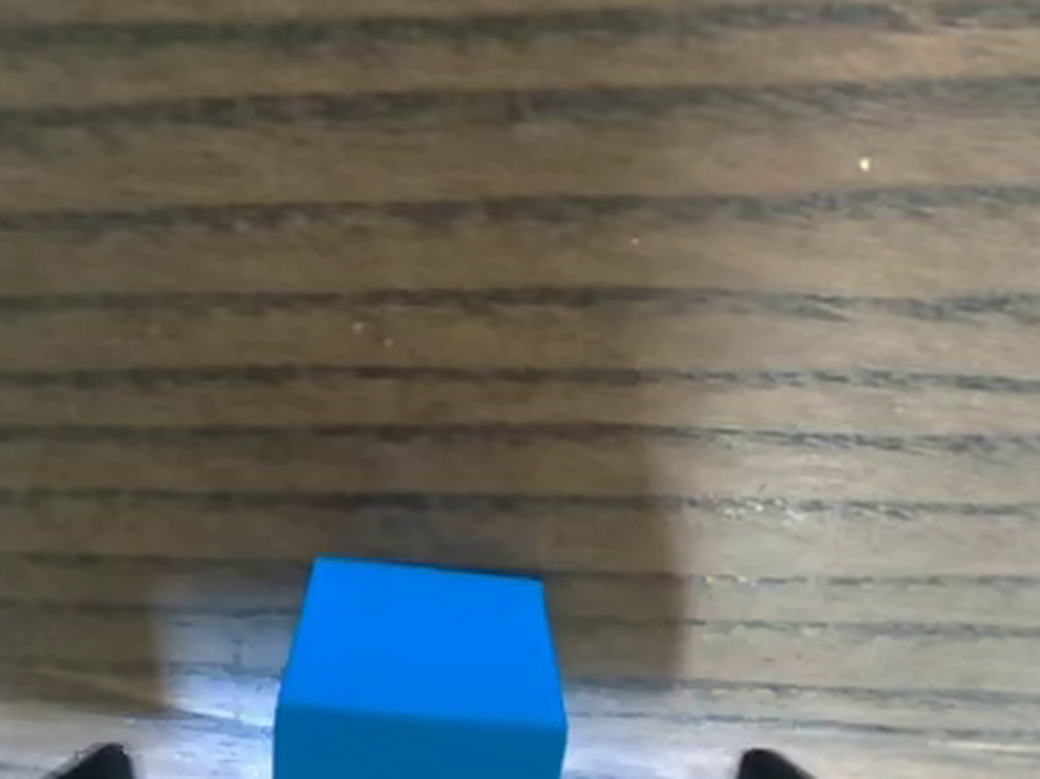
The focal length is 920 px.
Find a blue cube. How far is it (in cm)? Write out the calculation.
Location: (421, 718)
Endpoints: (275, 732), (562, 755)
Size in the image = √((562 − 275)² + (755 − 732)²) = 288 px
Real size ≈ 2.6 cm
Distance = focal length × real size ÷ size in the image = 920 × 2.6 ÷ 288 = 8.3 cm
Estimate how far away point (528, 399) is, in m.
0.101
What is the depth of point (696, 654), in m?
0.113
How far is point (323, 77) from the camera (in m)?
0.087
